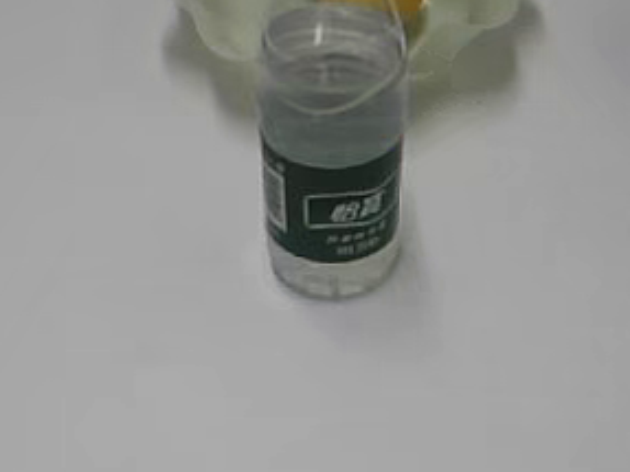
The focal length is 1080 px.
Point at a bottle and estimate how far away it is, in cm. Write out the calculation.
Position in the image: (334, 38)
Edges: (260, 85), (405, 85)
Apparent size = 405 − 260 = 145 px
True size ≈ 5.4 cm
Depth = focal length × true size ÷ apparent size = 1080 × 5.4 ÷ 145 = 40.2 cm
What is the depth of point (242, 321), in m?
0.461
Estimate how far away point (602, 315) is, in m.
0.463
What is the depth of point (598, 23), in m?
0.606
